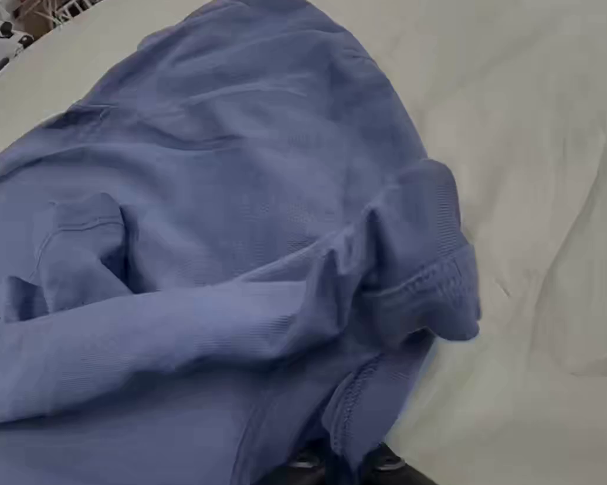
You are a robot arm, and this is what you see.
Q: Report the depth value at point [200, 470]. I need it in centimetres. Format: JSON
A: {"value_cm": 9.2}
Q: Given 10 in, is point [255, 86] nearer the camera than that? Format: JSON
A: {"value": true}
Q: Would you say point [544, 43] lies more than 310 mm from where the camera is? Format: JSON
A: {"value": false}
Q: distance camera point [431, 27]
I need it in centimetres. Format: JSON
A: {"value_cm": 19.6}
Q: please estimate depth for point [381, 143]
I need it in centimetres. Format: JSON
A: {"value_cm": 13.0}
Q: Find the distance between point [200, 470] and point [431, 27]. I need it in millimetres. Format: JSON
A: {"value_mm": 281}
